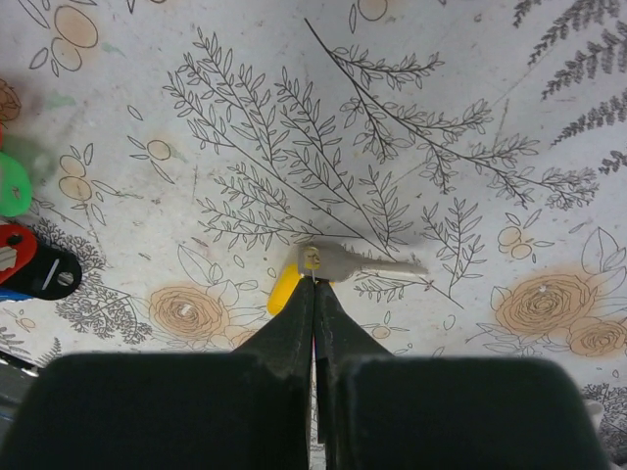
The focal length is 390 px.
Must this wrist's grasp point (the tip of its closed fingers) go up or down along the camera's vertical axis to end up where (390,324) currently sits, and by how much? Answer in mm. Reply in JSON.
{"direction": "down", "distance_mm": 23}

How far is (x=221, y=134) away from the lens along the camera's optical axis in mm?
134

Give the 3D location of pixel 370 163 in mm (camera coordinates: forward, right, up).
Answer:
(138, 19, 27)

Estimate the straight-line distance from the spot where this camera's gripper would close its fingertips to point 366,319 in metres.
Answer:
0.05

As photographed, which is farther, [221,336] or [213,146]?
[221,336]

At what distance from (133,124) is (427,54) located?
0.331ft

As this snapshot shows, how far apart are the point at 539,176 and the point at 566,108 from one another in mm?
25

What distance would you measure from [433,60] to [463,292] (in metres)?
0.10

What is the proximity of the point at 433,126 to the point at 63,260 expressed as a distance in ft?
0.54

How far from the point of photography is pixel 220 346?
0.21 m

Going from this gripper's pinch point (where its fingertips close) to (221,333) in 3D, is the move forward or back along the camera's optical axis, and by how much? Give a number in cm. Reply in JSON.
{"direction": "forward", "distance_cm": 5.0}

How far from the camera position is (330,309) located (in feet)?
0.35

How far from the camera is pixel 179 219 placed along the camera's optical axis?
6.18 inches

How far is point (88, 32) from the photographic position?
0.12 meters

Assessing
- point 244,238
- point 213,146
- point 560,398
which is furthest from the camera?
point 244,238

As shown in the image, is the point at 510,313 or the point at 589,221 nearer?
the point at 589,221

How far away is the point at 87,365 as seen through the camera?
0.110ft

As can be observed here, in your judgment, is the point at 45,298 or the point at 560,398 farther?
the point at 45,298

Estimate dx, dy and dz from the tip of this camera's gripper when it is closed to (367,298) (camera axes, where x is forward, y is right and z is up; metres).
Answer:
(0.029, 0.024, -0.009)

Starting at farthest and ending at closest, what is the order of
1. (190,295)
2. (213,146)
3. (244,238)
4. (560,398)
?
(190,295)
(244,238)
(213,146)
(560,398)

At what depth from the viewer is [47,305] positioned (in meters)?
0.19

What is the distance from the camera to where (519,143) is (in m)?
0.13

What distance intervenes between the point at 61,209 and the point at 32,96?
0.05 m

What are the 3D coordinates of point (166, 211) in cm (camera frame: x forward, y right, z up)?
(15.5, -6.1, 1.1)

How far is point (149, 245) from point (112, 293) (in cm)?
4.1

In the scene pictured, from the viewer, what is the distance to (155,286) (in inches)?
7.13

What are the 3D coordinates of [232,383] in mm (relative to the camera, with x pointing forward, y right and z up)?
(33, -7, -12)
